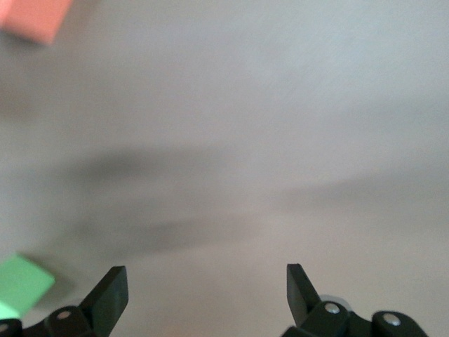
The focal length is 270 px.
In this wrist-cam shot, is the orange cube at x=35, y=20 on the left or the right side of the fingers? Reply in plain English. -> Aligning the TCP with the orange cube at x=35, y=20 requires a shift to the left.
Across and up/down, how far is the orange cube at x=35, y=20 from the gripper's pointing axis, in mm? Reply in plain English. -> The sideways and vertical offset from the gripper's axis to the orange cube at x=35, y=20 is 165 millimeters left and 186 millimeters up.
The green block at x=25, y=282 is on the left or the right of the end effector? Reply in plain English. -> The green block at x=25, y=282 is positioned to the gripper's left.
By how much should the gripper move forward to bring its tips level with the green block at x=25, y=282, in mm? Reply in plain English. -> Along the tool axis, the green block at x=25, y=282 sits beyond the tool tip by 144 millimeters.
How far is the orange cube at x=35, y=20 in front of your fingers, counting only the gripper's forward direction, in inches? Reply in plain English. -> The axial distance from the jaws to the orange cube at x=35, y=20 is 4.3 inches.
